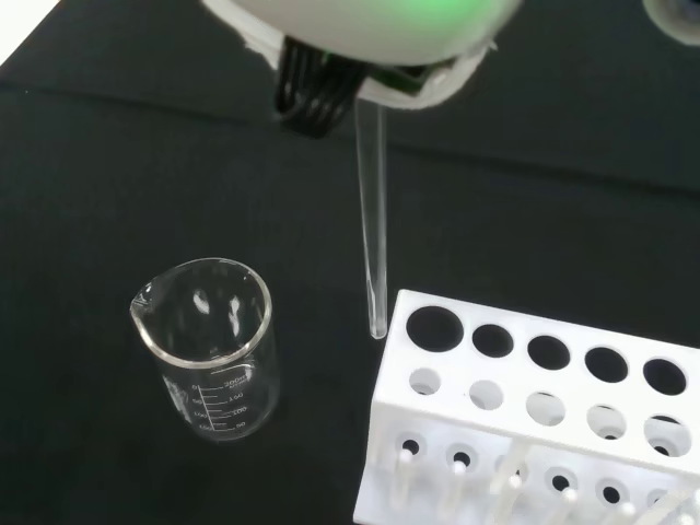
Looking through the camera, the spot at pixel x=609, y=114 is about 23.6 in away.
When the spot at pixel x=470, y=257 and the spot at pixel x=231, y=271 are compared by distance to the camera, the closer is the spot at pixel x=231, y=271.
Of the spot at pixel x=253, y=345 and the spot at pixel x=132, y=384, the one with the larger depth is the spot at pixel x=132, y=384.
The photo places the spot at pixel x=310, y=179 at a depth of 21.3 in.
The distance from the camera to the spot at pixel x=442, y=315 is 14.4 in.
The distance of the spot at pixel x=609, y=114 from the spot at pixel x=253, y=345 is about 16.7 in.
